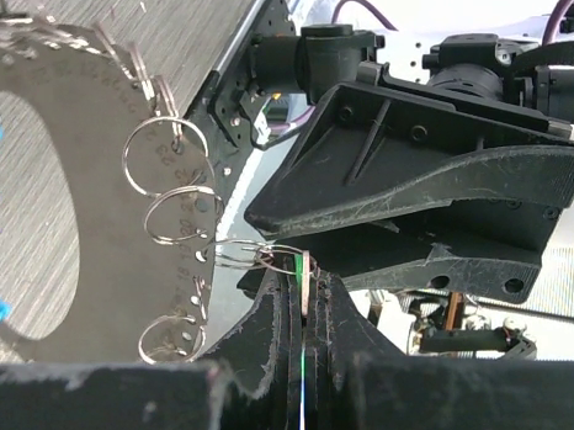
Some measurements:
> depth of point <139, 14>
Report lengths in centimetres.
Somewhere near 40.4 centimetres.
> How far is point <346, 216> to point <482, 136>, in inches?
I get 2.5 inches.
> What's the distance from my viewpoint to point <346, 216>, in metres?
I'd say 0.154 metres.
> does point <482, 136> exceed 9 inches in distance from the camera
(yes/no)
no
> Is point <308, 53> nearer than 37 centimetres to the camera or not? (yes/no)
no
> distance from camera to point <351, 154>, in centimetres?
17.5 centimetres or so.
